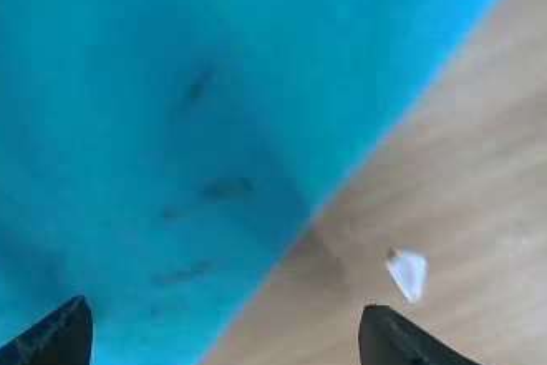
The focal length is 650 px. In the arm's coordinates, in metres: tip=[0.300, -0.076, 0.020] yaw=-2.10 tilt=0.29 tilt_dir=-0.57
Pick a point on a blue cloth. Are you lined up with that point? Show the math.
Blue cloth: at (35, 68)
Where the gripper would land: (230, 285)
Offset right in the picture: about -0.037 m
Offset up in the picture: about 0.055 m
Picture right, in the arm's axes = (cos(yaw), sin(yaw)) = (cos(-2.10), sin(-2.10)) = (-0.505, -0.863)
Picture up, in the arm's axes = (-sin(yaw), cos(yaw)) = (0.863, -0.505)
Move = offset right * picture right + offset up * picture up = -0.037 * (-0.505, -0.863) + 0.055 * (0.863, -0.505) = (0.066, 0.004) m
New position = tip + move = (0.300, -0.076) + (0.066, 0.004) = (0.366, -0.072) m
Length of the move = sqrt(0.066^2 + 0.004^2) = 0.066 m
Lined up (within 0.02 m)? 0.066 >= 0.02, so no
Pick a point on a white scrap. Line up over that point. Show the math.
White scrap: at (406, 267)
Where the gripper would land: (230, 285)
Offset right in the picture: about 0.042 m
Offset up in the picture: about 0.005 m
Picture right, in the arm's axes = (cos(yaw), sin(yaw)) = (cos(-2.10), sin(-2.10)) = (-0.505, -0.863)
Picture up, in the arm's axes = (-sin(yaw), cos(yaw)) = (0.863, -0.505)
Move = offset right * picture right + offset up * picture up = 0.042 * (-0.505, -0.863) + 0.005 * (0.863, -0.505) = (-0.017, -0.039) m
New position = tip + move = (0.300, -0.076) + (-0.017, -0.039) = (0.283, -0.115) m
Length of the move = sqrt((-0.017)^2 + (-0.039)^2) = 0.043 m
Lined up before moving (within 0.02 m)? 0.043 >= 0.02, so no
